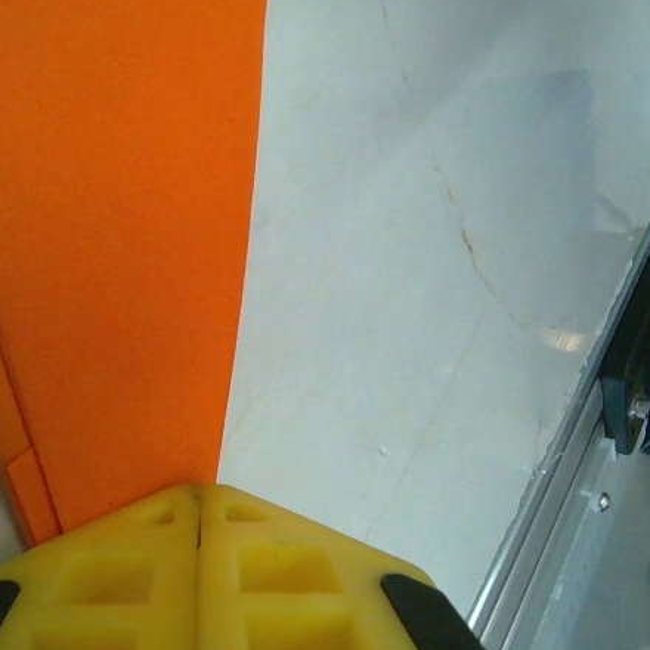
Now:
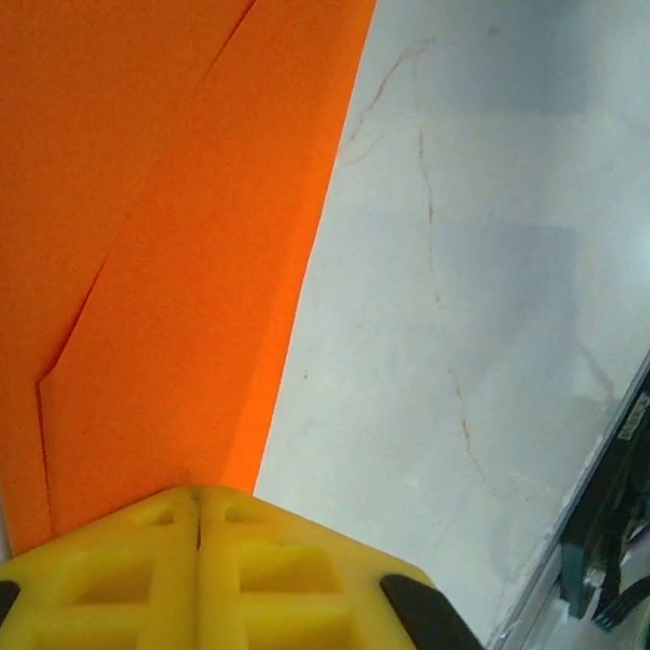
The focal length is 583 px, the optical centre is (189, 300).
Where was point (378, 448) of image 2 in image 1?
[360, 264]
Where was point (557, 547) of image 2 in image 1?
[596, 383]
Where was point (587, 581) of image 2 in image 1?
[632, 413]
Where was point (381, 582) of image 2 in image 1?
on the gripper
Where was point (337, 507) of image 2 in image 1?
[318, 333]
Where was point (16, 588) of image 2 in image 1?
on the gripper
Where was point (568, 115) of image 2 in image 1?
out of view
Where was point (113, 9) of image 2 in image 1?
out of view
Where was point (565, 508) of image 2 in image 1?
[599, 345]
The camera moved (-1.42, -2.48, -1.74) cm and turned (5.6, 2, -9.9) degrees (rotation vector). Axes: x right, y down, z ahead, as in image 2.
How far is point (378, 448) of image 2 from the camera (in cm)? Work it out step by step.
Match in image 1: (360, 264)
Lens distortion: small
Without the rotation = (360, 264) rotated by (-5.6, -2, 9.9) degrees = (337, 349)
Parallax in y = 349 - 448 = -99 px
Pixels from centre = 349 - 300 = 49 px
Depth = (focal length * move down - pixels from centre * move ahead) / parallax = (583 * (-2.48) - 49 * (-1.74)) / (-99) = (-1445.84 - (-85.26)) / (-99) = -1360.58 / (-99) = 13.7 cm
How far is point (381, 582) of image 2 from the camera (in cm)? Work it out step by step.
Match in image 1: it moves with the camera, so can't triangulate
Estimated depth: about 6.2 cm
